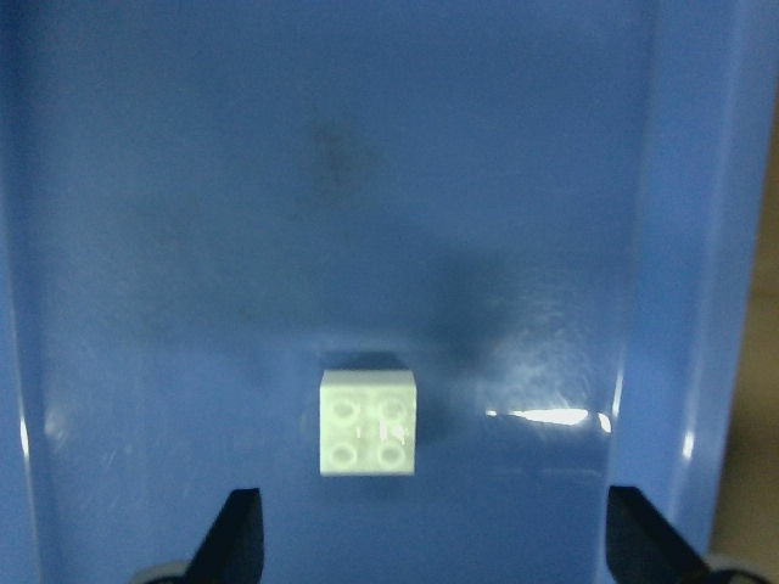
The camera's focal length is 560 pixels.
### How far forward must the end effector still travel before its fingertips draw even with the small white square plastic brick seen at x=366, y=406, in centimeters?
3.5 centimeters.

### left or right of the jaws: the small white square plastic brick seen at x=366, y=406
Left.

